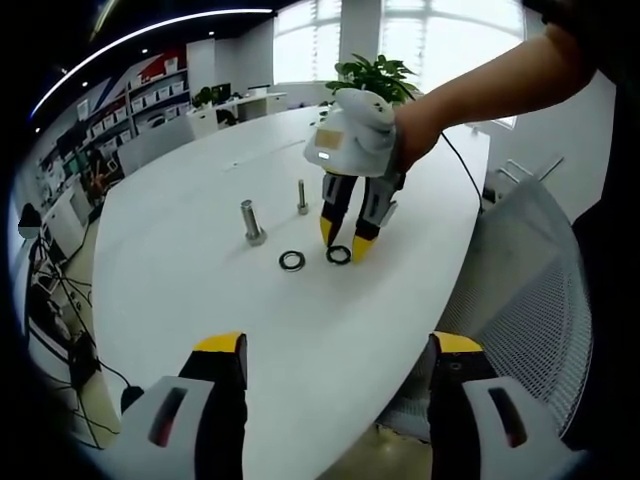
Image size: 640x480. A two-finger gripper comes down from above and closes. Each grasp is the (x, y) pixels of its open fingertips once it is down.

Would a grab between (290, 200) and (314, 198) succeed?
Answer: Yes

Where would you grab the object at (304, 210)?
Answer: [[285, 199], [318, 195]]

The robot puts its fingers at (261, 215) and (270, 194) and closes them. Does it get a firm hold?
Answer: No

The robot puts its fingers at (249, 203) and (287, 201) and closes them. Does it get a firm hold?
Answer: No

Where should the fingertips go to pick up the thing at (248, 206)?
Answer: [[238, 216], [265, 226]]

